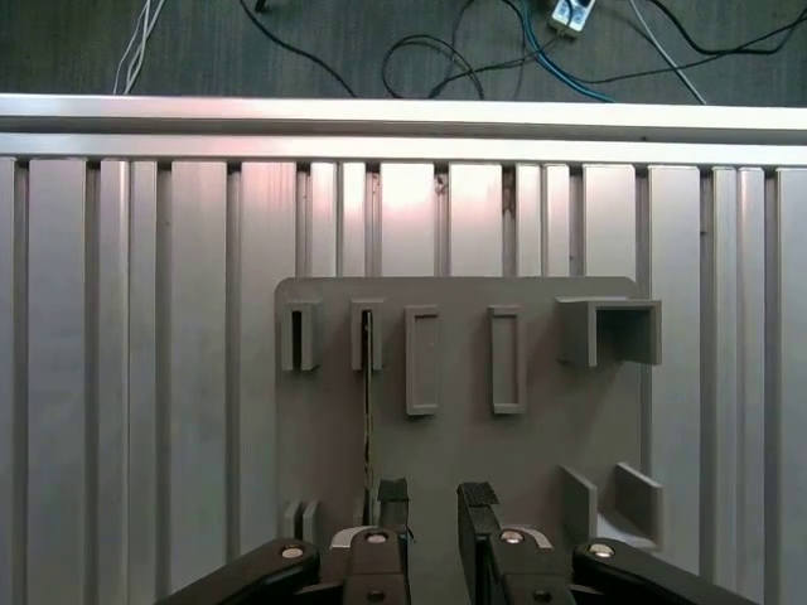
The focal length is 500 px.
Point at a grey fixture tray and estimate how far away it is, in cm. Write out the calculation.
Position in the image: (506, 378)
Endpoints: (277, 441), (639, 439)
Apparent span = √((639 − 277)² + (441 − 439)²) = 362 px
Real span ≈ 20.5 cm
Depth = focal length × real span ÷ apparent span = 500 × 20.5 ÷ 362 = 28.3 cm
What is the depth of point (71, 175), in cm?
28.1
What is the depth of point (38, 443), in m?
0.278
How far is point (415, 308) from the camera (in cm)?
26.9
